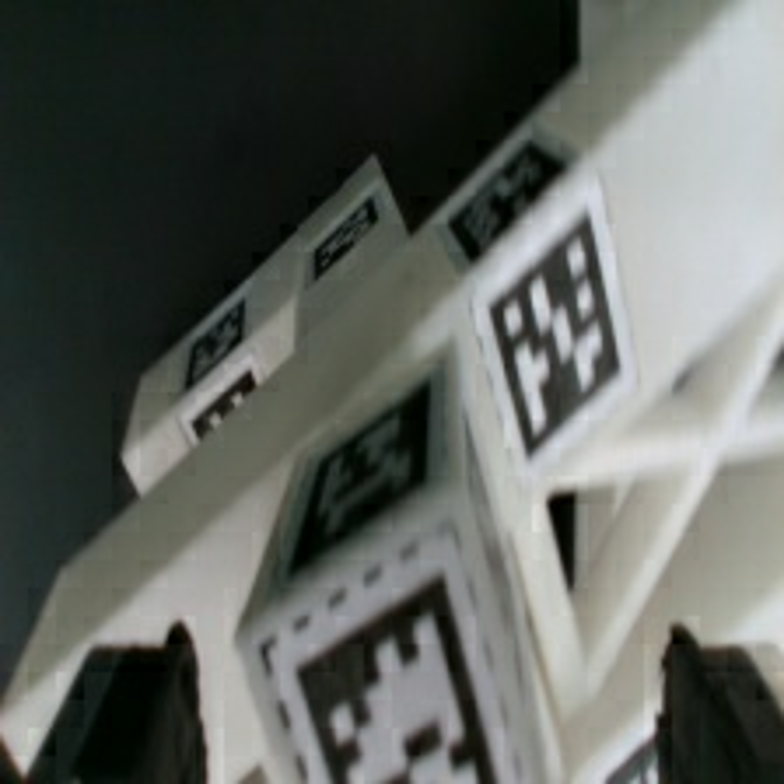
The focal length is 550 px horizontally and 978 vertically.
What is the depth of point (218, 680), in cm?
10.9
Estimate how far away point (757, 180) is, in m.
0.103
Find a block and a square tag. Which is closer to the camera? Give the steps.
Block: at (383, 635), depth ≈ 6.7 cm
Square tag: at (551, 316), depth ≈ 10.2 cm
Comparison: 6.7 < 10.2
Closer to the camera: block
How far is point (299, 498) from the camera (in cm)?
8.6
